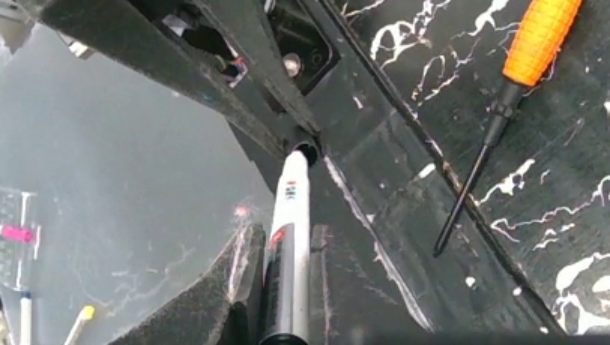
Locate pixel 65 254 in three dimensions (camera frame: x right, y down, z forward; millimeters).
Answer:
(-243, 83, 669)

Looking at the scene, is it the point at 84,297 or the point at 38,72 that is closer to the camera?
the point at 84,297

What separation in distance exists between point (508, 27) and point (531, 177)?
0.316 ft

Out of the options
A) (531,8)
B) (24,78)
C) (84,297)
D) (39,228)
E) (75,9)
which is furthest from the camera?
(24,78)

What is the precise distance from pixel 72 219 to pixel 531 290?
468 millimetres

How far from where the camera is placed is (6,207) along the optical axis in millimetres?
716

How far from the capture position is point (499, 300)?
15.39 inches

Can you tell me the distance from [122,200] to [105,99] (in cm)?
10.8

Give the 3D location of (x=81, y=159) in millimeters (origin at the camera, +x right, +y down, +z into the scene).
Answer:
(-227, -13, 670)

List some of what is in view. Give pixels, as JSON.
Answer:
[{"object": "marker", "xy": [290, 216]}]

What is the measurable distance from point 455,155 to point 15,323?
1.732 ft

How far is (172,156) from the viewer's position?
1.916 ft

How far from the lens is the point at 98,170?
25.63 inches

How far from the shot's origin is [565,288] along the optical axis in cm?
36.6

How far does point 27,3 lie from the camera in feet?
0.585

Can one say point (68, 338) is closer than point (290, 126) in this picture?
No

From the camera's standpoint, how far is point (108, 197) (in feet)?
2.084

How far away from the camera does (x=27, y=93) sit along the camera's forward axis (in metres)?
0.751
